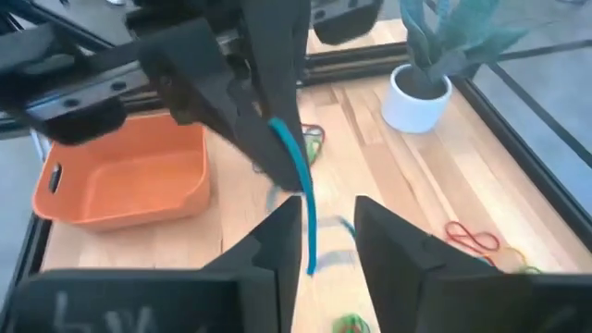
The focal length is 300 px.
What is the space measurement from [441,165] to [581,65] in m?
2.58

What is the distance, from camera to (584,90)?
6.614 ft

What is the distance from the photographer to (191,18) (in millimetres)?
120

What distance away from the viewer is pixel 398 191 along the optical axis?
456 mm

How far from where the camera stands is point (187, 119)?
142mm

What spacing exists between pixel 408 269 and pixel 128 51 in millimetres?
138

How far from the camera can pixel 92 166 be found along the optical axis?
0.45 m

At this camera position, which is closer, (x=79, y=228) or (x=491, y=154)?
(x=79, y=228)

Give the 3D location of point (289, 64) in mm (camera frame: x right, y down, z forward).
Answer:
(-2, -41, 121)

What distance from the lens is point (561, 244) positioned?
0.41 m

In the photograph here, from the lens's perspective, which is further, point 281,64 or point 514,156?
point 514,156

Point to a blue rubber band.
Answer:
(311,217)

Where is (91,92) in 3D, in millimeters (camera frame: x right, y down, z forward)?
(-89, -32, 131)

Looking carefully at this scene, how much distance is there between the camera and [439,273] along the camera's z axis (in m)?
0.06

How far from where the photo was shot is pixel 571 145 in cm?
179.1

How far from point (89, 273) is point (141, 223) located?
0.42 metres

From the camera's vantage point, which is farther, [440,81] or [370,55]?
[370,55]

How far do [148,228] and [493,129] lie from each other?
0.59m
